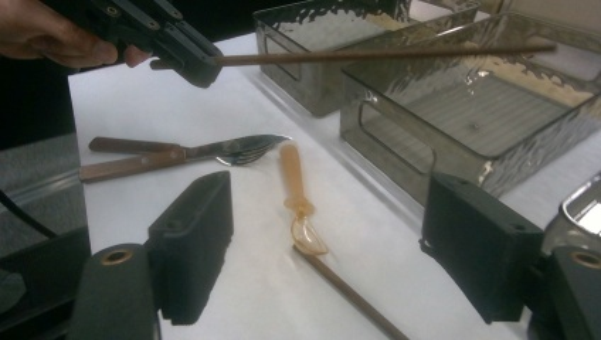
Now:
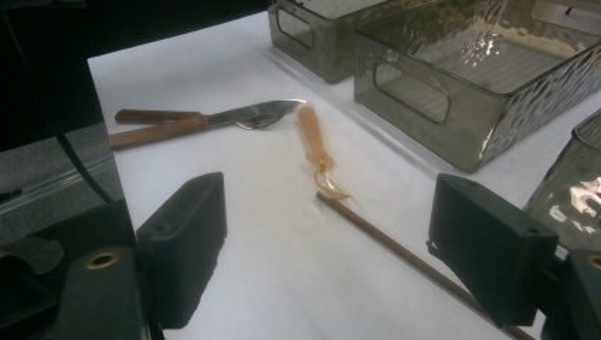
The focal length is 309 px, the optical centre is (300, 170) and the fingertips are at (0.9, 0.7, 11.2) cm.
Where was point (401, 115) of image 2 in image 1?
[386, 158]
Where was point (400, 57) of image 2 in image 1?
[384, 102]
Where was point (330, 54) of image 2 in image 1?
[317, 87]
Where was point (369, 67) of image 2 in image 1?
[354, 106]
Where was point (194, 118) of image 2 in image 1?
[172, 151]
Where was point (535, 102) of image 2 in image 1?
[522, 159]
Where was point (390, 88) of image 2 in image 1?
[376, 127]
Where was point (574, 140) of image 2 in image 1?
[561, 217]
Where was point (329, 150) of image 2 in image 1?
[310, 195]
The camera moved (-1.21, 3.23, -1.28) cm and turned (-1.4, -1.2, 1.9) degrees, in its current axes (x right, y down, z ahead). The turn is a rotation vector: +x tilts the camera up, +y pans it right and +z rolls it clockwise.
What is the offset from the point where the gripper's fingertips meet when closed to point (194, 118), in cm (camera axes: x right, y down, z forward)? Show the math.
Same point in image 1: (172, 151)
Lens distortion: small
Without the rotation = (172, 151) rotated by (1.4, 1.2, -1.9) degrees = (179, 148)
Disparity in y = 148 - 118 = 30 px
Pixels from centre = 148 - 170 = -22 px
Depth = (focal length * move down - pixels from centre * move ahead) / disparity = (309 * 3.23 - (-22) * (-1.28)) / 30 = (998.07 - 28.16) / 30 = 969.91 / 30 = 32.3 cm
Right of the camera = (x - centre x) * depth / focal length = (194 - 300) * 32.3 / 309 = -11.1 cm
Down from the camera = (y - centre y) * depth / focal length = (118 - 170) * 32.3 / 309 = -5.4 cm
From the fingertips = (right, down, depth) - fingertips = (-11.1, -5.4, 32.3) - (0.9, 0.7, 11.2) = (-12.0, -6.1, 21.1) cm
Between the fingers? no
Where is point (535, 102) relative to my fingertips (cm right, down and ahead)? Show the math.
Same point in image 1: (522, 159)
Lens distortion: small
Without the rotation = (522, 159) rotated by (1.4, 1.2, -1.9) degrees = (532, 144)
Disparity in y = 144 - 102 = 42 px
Pixels from centre = 144 - 170 = -26 px
Depth = (focal length * move down - pixels from centre * move ahead) / disparity = (309 * 3.23 - (-26) * (-1.28)) / 42 = (998.07 - 33.28) / 42 = 964.79 / 42 = 23.0 cm
Right of the camera ~ 17.7 cm
Down from the camera ~ -5.1 cm
From the fingertips = (right, down, depth) - fingertips = (17.7, -5.1, 23.0) - (0.9, 0.7, 11.2) = (16.8, -5.8, 11.8) cm
Between the fingers? no
